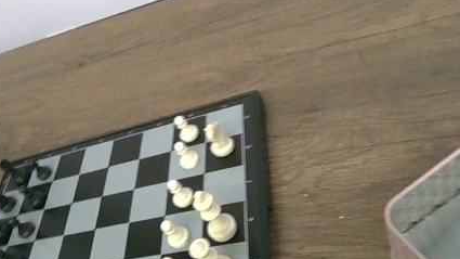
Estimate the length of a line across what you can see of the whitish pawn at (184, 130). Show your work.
Real size ≈ 2.4 cm
Edges: (173, 122), (196, 138)
Size in pixels = √((196 − 173)² + (138 − 122)²) = 28 px
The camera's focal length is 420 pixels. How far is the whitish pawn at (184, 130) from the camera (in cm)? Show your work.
Distance from the camera = focal length × real size ÷ size in pixels = 420 × 2.4 ÷ 28 = 36.0 cm
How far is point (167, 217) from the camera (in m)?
0.320
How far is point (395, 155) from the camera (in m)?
0.290
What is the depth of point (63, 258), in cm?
34.0
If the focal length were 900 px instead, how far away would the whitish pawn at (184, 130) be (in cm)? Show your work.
Distance from the camera = focal length × real size ÷ size in pixels = 900 × 2.4 ÷ 28 = 77.1 cm
